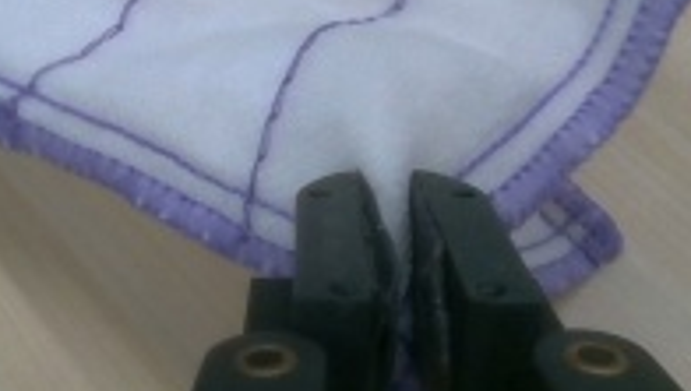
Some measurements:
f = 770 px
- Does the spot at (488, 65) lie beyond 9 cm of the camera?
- Yep.
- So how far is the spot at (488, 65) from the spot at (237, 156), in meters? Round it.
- Best guess: 0.04 m.
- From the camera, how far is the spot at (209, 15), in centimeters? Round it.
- About 14 cm.
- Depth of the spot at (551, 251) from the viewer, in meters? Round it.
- Roughly 0.17 m from the viewpoint.
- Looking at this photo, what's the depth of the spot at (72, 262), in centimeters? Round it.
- Depth: 18 cm.
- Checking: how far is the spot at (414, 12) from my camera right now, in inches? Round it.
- Maybe 5 in.
